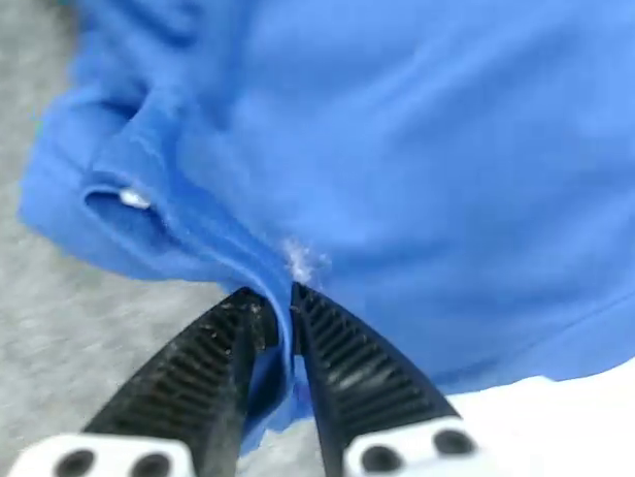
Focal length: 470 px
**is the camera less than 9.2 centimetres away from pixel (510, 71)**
no

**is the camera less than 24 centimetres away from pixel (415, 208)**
yes

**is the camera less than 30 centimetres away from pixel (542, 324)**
yes

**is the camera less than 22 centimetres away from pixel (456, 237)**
yes

